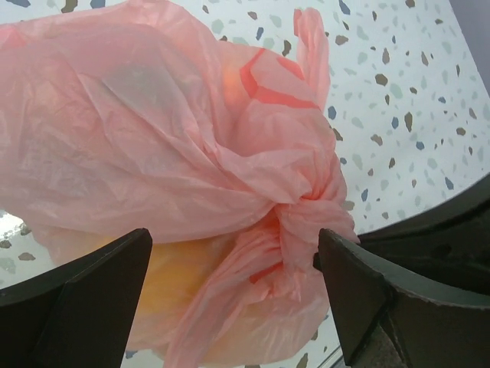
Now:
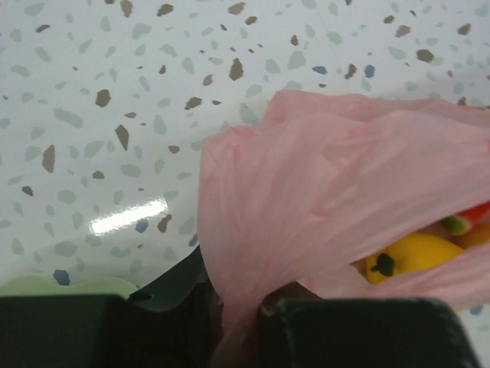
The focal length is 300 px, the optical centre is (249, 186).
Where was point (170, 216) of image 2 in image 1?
out of view
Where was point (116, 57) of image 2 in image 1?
out of view
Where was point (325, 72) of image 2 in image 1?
[25, 3]
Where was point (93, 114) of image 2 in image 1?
out of view
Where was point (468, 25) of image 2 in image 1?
out of view
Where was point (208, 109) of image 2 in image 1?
out of view
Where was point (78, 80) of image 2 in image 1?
out of view
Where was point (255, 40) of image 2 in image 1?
out of view
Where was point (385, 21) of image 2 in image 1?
out of view
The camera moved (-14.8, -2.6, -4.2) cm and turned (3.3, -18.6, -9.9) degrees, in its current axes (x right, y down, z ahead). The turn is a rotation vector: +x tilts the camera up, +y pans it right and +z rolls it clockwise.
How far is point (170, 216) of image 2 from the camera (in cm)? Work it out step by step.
Match in image 1: out of view, so can't triangulate
Depth ≈ 29.6 cm
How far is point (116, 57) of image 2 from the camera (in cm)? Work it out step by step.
Match in image 1: out of view, so can't triangulate
Depth ≈ 30.7 cm
